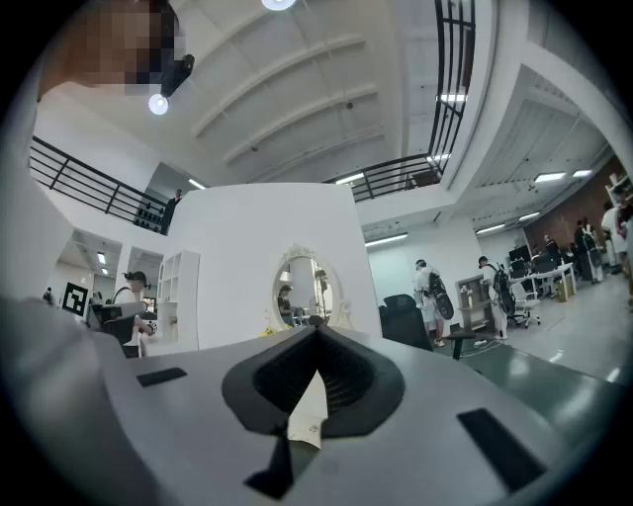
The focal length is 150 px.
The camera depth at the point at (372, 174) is two hundred eighty-five centimetres.
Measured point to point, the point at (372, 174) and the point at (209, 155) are five hundred thirty-two centimetres apart.
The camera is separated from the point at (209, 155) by three hundred ninety-seven centimetres.
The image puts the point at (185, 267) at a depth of one hundred forty-nine centimetres.
